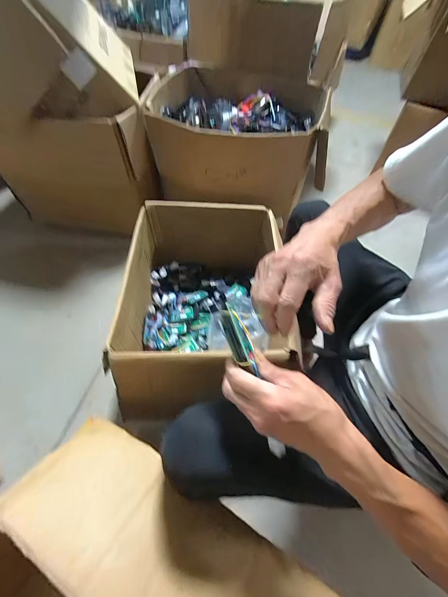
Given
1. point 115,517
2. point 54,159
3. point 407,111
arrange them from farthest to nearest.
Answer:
point 407,111, point 54,159, point 115,517

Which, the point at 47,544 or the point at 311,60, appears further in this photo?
the point at 311,60

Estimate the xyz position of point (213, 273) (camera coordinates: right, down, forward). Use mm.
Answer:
(-46, -114, 1157)

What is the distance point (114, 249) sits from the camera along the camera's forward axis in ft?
4.349

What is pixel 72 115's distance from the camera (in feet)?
3.003

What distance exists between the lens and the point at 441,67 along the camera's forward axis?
1.203 meters

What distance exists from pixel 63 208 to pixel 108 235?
21.6cm

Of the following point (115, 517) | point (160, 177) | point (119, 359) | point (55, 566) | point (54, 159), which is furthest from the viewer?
point (160, 177)

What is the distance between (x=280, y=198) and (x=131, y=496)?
105.0 centimetres

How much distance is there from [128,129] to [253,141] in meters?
0.435

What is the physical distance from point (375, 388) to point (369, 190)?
31.0 centimetres

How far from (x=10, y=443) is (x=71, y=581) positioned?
0.658m

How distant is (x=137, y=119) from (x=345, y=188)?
62.24 inches

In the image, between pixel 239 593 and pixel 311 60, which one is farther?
pixel 311 60

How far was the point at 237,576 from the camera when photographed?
0.382 meters

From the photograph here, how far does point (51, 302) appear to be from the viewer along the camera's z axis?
3.584 feet

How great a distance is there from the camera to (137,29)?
1360 mm

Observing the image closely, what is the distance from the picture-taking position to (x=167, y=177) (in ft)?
3.742

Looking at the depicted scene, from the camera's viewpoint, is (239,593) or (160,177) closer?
(239,593)

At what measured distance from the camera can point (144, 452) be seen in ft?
1.604

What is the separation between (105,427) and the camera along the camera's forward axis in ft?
1.685

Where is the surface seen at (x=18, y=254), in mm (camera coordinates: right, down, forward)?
(-950, -201, 1176)

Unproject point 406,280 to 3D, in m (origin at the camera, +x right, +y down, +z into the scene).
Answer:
(0.394, -0.039, 0.550)
